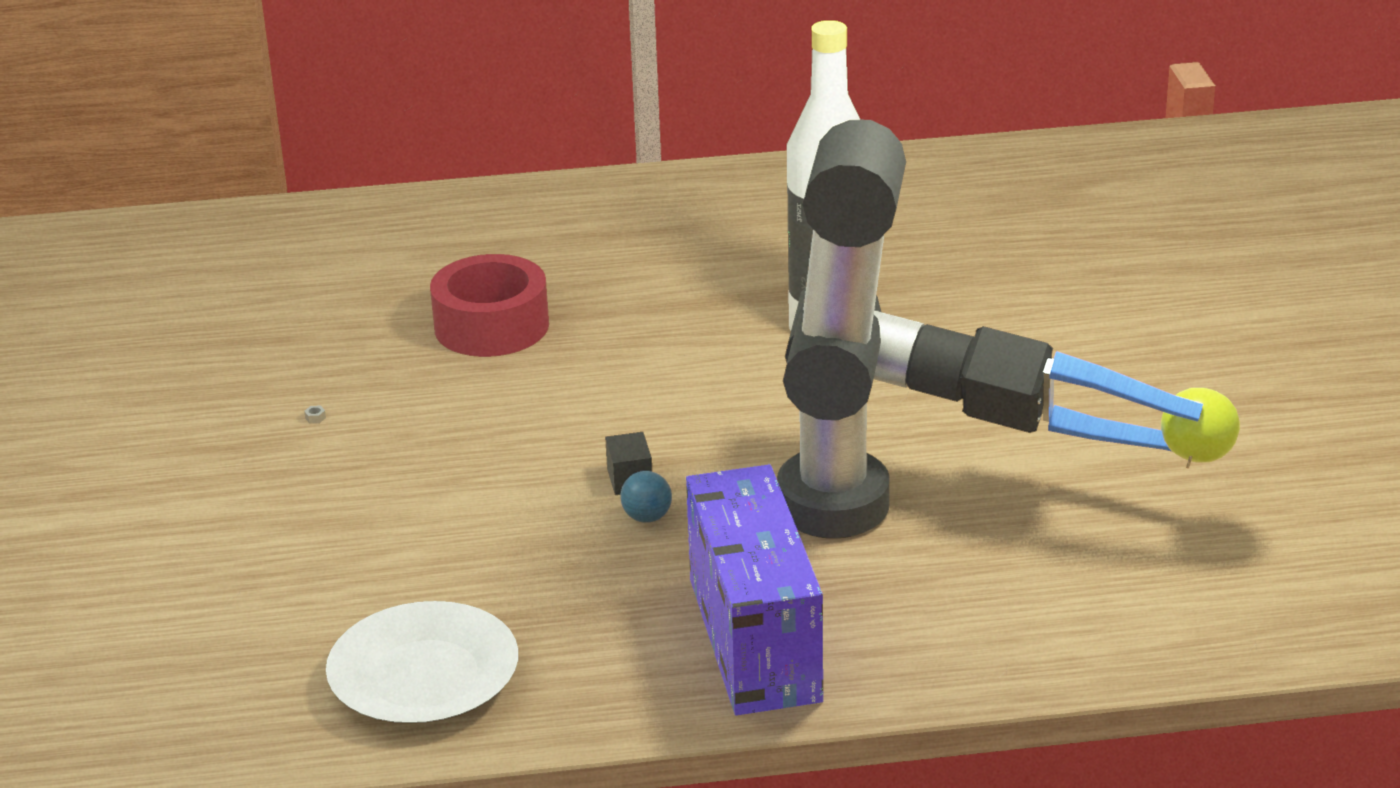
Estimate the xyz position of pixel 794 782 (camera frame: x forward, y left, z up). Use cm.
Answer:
(289.4, -11.0, -45.2)

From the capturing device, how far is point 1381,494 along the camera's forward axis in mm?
2067

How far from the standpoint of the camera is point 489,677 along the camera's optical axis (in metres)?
1.882

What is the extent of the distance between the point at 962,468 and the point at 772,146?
7.216 feet

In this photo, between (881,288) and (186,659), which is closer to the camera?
(186,659)

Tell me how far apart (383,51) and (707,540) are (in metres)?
2.922

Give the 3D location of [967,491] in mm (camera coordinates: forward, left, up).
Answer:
(2088, -225, -82)

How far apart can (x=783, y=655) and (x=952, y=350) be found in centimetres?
31.6

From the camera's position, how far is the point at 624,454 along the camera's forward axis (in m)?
2.091

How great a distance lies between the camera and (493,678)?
1878 millimetres

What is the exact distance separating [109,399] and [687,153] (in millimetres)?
2103

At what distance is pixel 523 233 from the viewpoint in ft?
8.166

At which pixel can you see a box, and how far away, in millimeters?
[755,590], 1813 millimeters

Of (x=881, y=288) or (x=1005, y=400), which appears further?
(x=881, y=288)

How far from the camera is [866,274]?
192.4cm

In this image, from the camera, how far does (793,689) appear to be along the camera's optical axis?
1850 millimetres

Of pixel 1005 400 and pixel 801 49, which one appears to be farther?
pixel 801 49

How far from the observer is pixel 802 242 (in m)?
2.243

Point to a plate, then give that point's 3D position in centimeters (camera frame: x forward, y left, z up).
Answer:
(422, 661), at (191.2, 21.3, -20.6)
